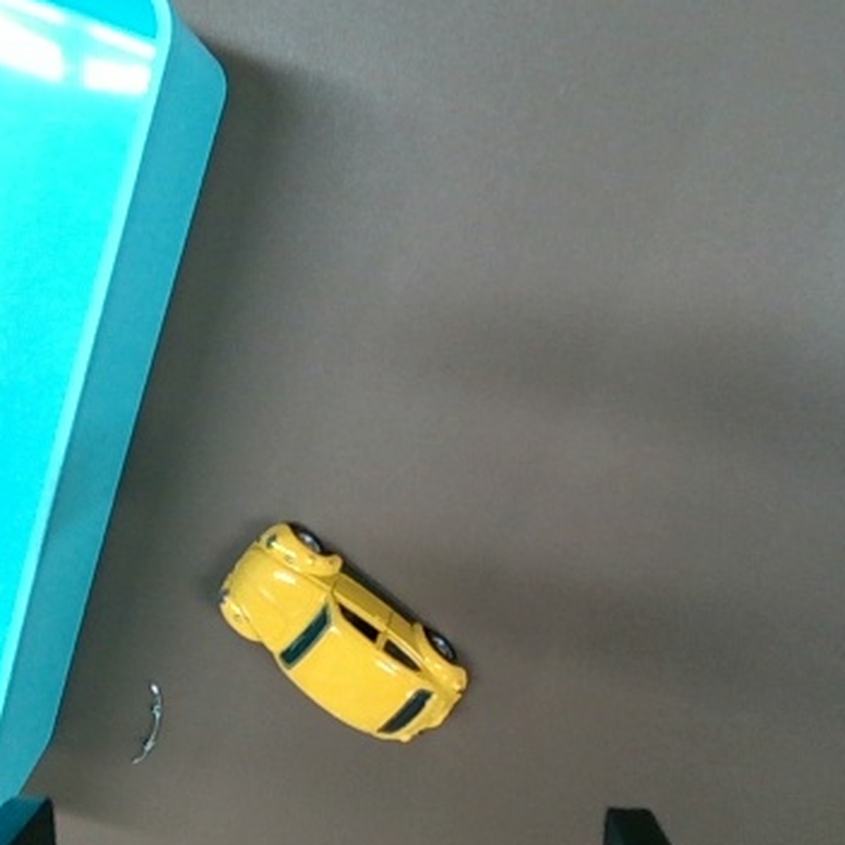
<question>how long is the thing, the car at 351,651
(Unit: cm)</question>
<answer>It's about 10 cm long.</answer>
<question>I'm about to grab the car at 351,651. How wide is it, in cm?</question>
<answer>Probably around 5 cm.</answer>
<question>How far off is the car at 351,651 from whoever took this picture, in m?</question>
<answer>0.35 m, roughly.</answer>
